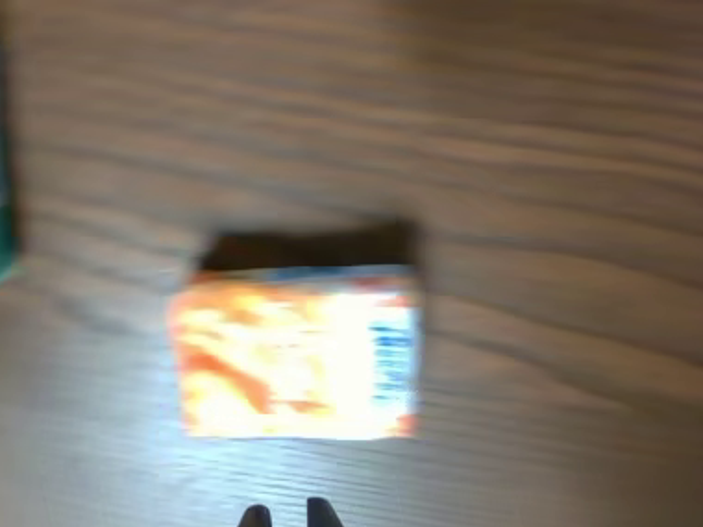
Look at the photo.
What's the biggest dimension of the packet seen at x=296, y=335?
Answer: Roughly 7.6 centimetres.
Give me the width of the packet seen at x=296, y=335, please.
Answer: Roughly 5.4 centimetres.
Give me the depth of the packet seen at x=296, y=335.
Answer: Roughly 18.8 centimetres.
